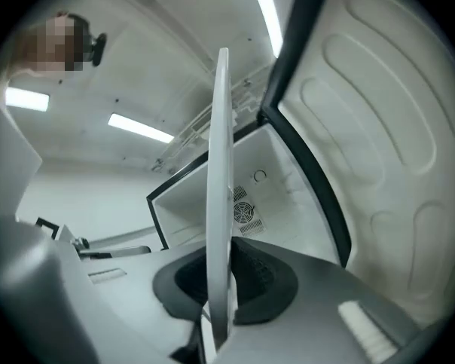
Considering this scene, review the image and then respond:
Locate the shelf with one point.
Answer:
(218, 167)

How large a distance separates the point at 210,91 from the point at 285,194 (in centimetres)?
282.3

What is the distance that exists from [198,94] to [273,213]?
9.232ft

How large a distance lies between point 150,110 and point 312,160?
9.307 feet

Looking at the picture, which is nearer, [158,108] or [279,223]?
[279,223]

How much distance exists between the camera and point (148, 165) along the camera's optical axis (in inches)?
113.28

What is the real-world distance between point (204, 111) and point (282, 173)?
2399 mm

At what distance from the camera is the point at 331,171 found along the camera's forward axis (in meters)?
0.120

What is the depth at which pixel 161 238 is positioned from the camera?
0.920 ft

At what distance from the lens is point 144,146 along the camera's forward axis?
2.431 m

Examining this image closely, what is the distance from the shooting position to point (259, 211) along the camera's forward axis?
15.87 inches

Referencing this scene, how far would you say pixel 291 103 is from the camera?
0.439 ft

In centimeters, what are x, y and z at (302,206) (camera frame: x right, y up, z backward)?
(21.5, -7.0, -28.3)

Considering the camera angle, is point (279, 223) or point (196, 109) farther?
point (196, 109)

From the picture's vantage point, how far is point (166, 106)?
2022 millimetres

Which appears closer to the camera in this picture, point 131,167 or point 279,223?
point 279,223

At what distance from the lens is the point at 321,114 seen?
0.348 feet

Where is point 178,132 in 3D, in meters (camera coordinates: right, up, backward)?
(-1.347, 1.336, -2.855)
